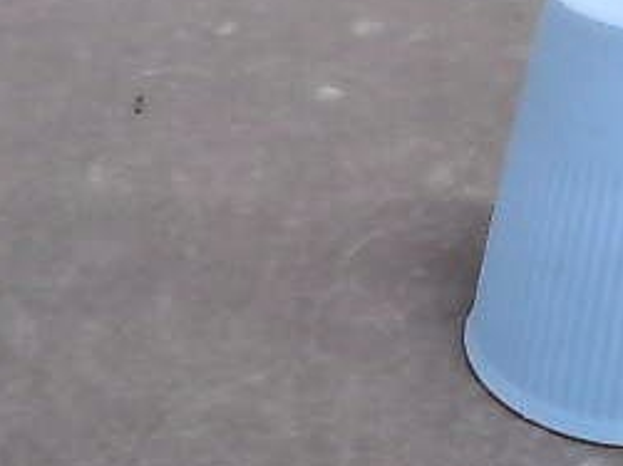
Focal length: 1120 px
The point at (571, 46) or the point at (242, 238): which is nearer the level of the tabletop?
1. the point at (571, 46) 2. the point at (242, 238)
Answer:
2. the point at (242, 238)
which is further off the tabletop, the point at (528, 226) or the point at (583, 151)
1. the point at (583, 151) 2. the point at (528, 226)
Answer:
1. the point at (583, 151)
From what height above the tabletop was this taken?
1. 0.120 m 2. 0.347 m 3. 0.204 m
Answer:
3. 0.204 m
